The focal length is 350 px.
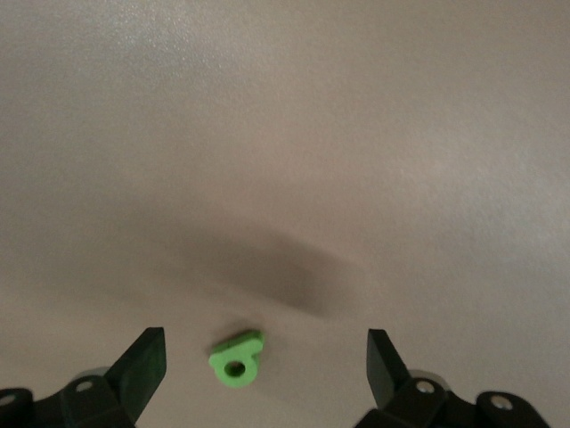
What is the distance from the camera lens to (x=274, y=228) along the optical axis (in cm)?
17.5

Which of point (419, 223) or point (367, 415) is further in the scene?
point (419, 223)

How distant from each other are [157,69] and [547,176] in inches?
7.48

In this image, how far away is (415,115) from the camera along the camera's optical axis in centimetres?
15.8

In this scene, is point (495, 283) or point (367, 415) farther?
point (495, 283)

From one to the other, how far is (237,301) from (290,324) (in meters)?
0.031

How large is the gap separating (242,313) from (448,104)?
0.477 ft

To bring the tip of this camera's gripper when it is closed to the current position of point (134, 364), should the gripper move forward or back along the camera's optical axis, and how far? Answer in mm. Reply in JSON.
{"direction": "back", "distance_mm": 43}

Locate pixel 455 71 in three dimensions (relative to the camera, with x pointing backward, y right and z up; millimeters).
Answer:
(-153, 75, 65)

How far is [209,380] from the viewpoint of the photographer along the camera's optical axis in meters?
0.198

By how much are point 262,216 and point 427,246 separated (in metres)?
0.084

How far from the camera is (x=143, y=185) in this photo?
0.570 feet

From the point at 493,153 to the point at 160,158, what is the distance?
0.159m

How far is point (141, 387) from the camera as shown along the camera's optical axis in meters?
0.127

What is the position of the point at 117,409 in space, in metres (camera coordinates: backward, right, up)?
(-0.087, -0.044, -0.049)

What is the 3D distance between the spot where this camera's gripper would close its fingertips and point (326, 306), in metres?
0.039

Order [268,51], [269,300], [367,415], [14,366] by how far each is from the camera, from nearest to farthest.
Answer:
[367,415] < [268,51] < [269,300] < [14,366]

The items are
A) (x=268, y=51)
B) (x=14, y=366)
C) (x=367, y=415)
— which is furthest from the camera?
(x=14, y=366)

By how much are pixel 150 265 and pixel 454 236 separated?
15.8 centimetres

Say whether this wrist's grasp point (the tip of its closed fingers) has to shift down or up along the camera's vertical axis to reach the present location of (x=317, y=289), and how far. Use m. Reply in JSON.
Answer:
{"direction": "up", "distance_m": 0.025}

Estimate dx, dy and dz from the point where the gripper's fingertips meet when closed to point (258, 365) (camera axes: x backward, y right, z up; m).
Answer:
(-0.025, -0.006, -0.019)

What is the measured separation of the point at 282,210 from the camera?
0.173 meters

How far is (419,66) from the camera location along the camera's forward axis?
153 millimetres

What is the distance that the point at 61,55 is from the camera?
162mm

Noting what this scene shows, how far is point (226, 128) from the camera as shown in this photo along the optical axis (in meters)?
0.165

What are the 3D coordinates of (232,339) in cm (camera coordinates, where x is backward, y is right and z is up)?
(-19.1, -3.1, -6.7)

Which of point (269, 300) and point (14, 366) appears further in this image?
point (14, 366)
